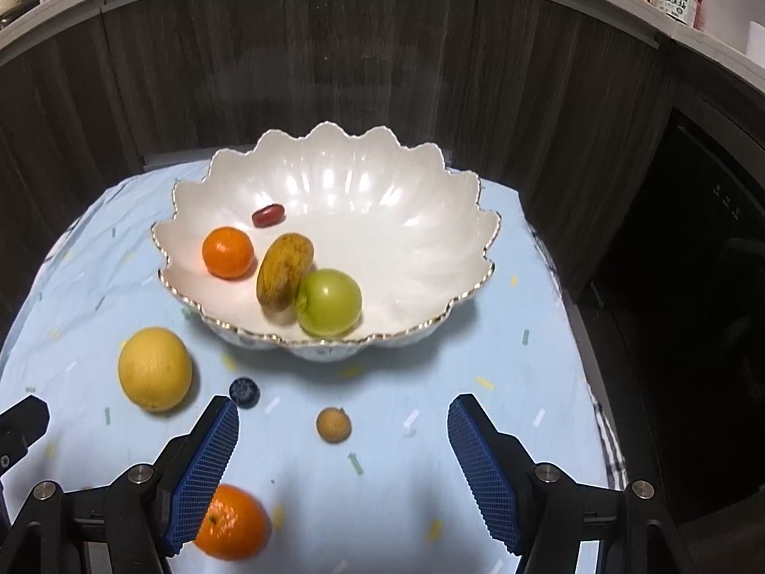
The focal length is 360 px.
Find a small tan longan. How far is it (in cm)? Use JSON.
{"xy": [333, 425], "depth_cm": 21.8}
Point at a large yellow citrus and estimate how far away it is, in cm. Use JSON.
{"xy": [154, 368], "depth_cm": 21.2}
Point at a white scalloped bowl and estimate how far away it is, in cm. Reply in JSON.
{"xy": [396, 217], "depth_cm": 35.7}
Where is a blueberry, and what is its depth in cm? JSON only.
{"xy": [244, 391], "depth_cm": 23.8}
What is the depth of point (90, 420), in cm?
22.3
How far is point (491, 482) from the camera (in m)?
0.077
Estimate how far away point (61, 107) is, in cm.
46.7
